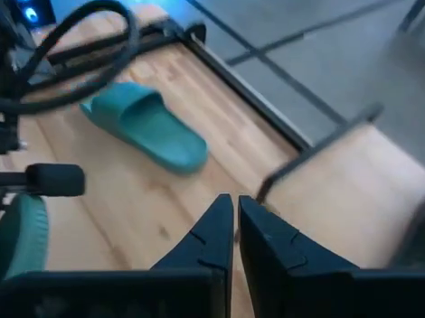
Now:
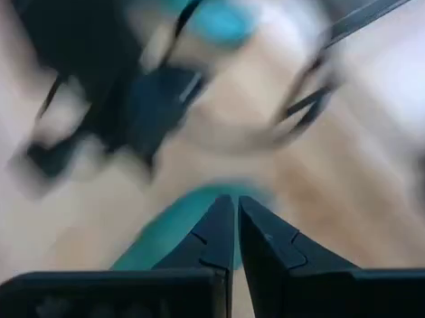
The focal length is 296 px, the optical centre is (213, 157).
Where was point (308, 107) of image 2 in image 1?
hidden
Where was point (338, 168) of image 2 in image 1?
hidden
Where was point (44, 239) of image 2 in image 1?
out of view
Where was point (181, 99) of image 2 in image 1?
moved
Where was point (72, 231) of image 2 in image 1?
out of view
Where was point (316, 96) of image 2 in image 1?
hidden
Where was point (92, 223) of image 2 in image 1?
out of view
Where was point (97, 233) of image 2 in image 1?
out of view
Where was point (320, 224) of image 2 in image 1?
out of view
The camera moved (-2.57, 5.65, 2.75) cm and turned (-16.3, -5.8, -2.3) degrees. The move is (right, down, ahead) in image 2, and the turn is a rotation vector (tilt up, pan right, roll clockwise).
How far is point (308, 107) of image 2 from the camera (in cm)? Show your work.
Match in image 1: hidden, so can't triangulate
Depth by eye: about 41.9 cm
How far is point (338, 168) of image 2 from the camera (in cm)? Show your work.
Match in image 1: hidden, so can't triangulate
Depth by eye: about 39.0 cm
